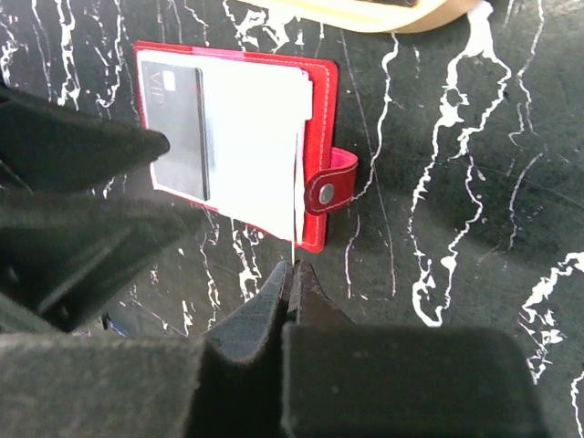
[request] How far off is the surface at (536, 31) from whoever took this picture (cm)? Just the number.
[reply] 13.5
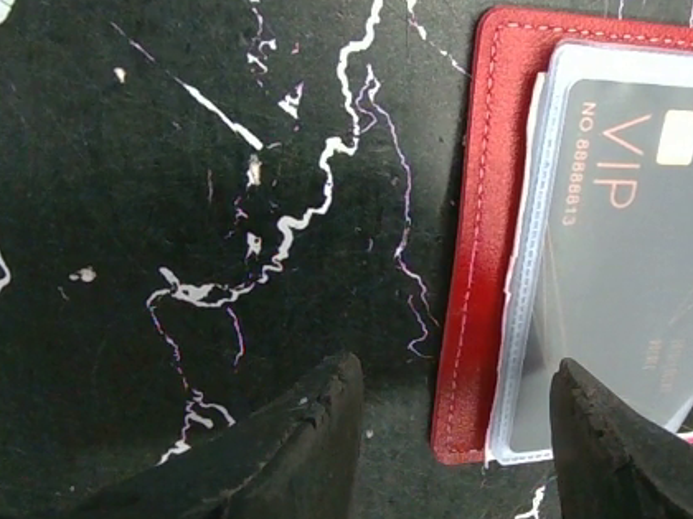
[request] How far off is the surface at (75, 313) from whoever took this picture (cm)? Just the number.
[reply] 15.0
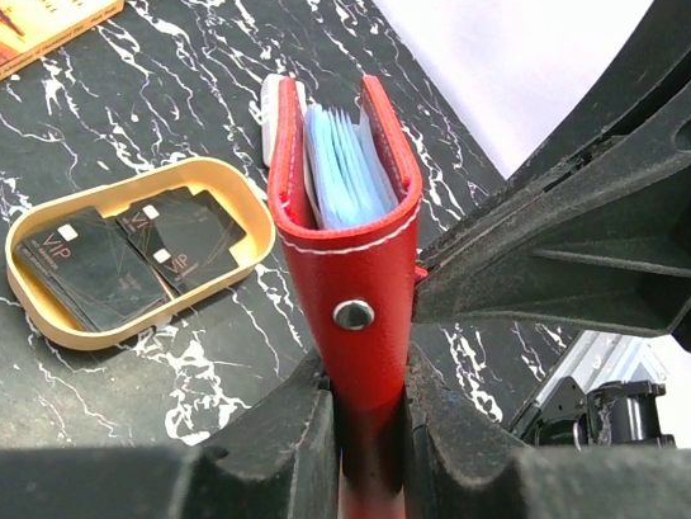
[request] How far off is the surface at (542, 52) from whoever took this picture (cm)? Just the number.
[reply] 67.8
